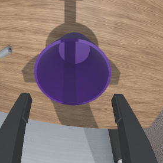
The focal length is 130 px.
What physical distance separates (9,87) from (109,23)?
10.07 inches

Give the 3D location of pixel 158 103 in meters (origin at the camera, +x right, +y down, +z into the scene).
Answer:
(0.218, 0.066, 0.307)

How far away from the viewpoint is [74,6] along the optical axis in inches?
6.93

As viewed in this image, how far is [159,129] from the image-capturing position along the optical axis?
1.598 metres

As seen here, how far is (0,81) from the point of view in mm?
253

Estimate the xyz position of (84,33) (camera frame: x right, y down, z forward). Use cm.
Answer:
(0.5, -8.1, 20.2)

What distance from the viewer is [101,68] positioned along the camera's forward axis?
162 millimetres

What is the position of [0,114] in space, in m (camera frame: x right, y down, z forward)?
(-0.461, 0.203, 0.607)

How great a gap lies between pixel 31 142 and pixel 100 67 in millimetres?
555

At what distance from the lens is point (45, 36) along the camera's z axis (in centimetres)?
20.2

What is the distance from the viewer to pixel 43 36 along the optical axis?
0.202 meters

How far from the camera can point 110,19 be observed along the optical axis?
18.9 cm

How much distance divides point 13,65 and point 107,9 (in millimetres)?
210

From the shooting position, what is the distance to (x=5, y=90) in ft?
0.879

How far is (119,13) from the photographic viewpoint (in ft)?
0.601
